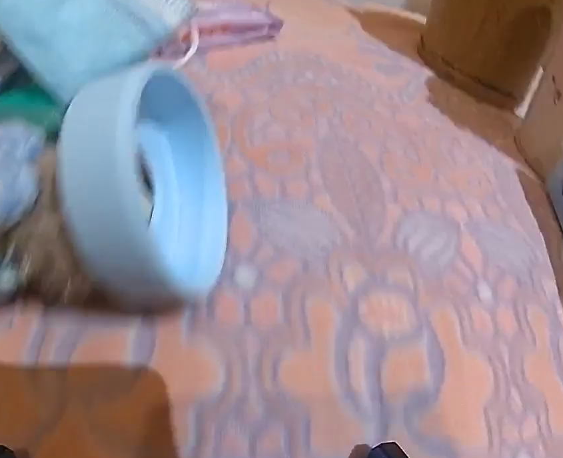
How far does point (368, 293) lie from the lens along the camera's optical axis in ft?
0.465

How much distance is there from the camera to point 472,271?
16.0cm

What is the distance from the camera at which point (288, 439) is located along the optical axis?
10.3cm

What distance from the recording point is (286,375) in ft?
0.382

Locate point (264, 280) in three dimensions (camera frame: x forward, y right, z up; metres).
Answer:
(0.137, -0.006, -0.017)

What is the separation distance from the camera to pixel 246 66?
0.247m

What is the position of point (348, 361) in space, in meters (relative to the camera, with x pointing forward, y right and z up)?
(0.123, 0.022, -0.040)

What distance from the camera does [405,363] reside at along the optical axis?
0.125m

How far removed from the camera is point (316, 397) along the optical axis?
0.113 m

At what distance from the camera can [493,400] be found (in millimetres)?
122

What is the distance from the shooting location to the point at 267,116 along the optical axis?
8.16 inches
